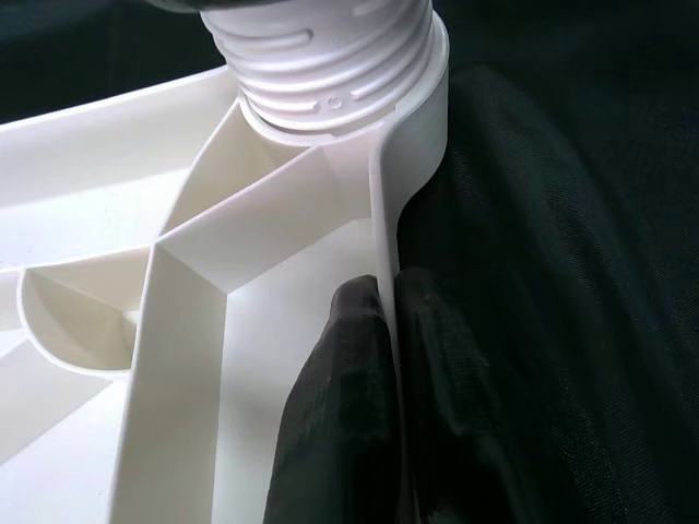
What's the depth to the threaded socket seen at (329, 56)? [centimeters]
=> Roughly 9.1 centimeters.
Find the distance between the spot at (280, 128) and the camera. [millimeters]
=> Roughly 112 millimeters.
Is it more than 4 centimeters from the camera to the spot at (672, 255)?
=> Yes.
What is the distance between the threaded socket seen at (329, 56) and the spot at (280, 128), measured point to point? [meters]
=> Roughly 0.027 meters.
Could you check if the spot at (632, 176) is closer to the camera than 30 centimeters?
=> Yes.
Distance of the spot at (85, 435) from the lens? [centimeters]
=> Roughly 14.0 centimeters.
